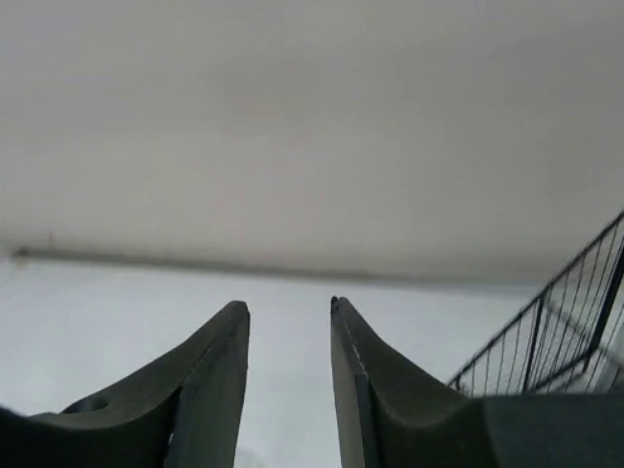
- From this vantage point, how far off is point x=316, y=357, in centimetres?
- Approx. 56.4 cm.
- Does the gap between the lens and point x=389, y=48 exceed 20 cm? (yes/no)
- Yes.
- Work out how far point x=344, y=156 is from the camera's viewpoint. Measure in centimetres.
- Approx. 51.9 cm.
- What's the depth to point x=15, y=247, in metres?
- Approx. 0.843 m.
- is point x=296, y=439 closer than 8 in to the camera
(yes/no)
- No.
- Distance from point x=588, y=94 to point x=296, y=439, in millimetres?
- Approx. 416 mm.
